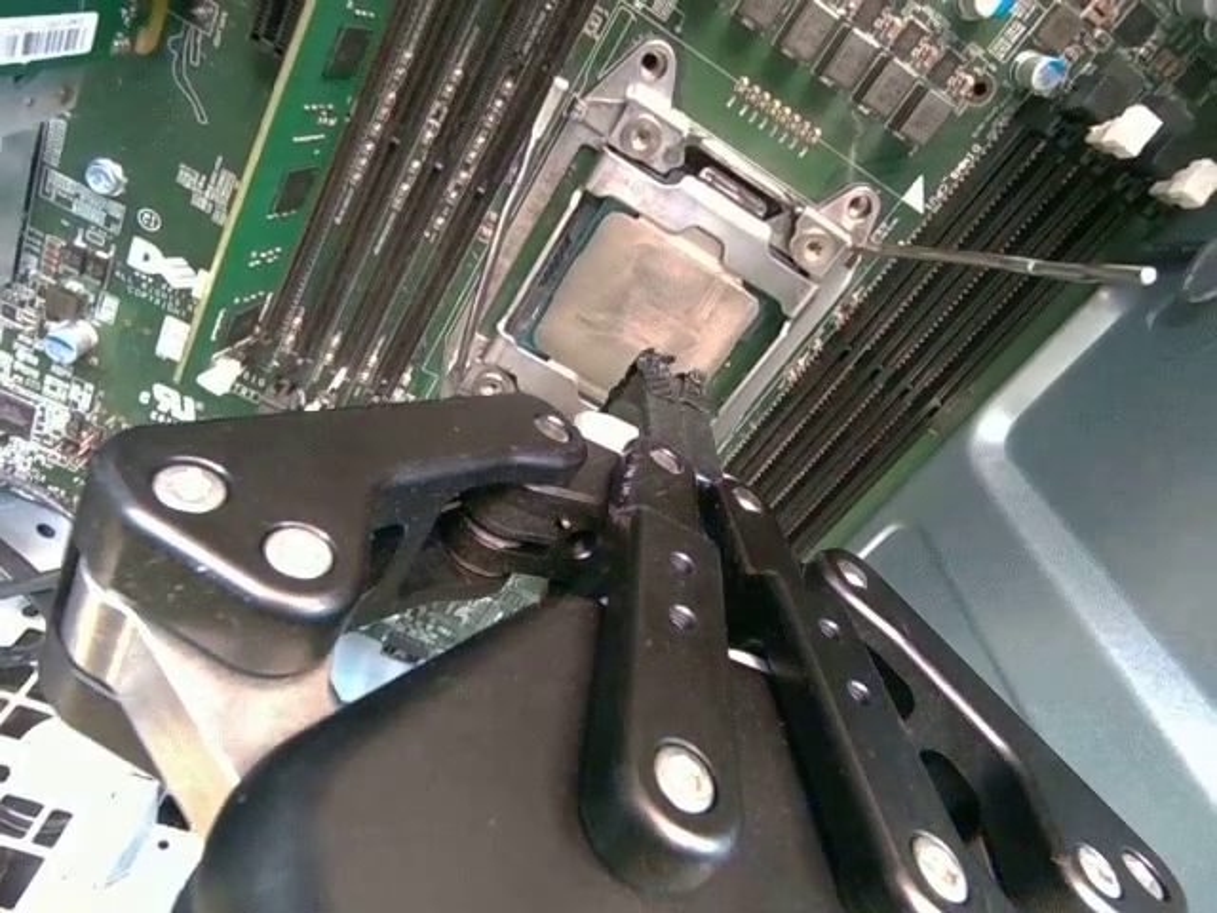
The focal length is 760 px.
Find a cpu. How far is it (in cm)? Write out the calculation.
Location: (637, 293)
Opposite edges: (570, 266), (721, 362)
Size in pixels = sqrt((721 - 570)**2 + (362 - 266)**2) = 179 px
Real size ~ 4.3 cm
Depth = focal length * real size / size in pixels = 760 * 4.3 / 179 = 18.3 cm
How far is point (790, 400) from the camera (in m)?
0.197
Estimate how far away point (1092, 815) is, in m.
0.087
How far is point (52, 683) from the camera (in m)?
0.076
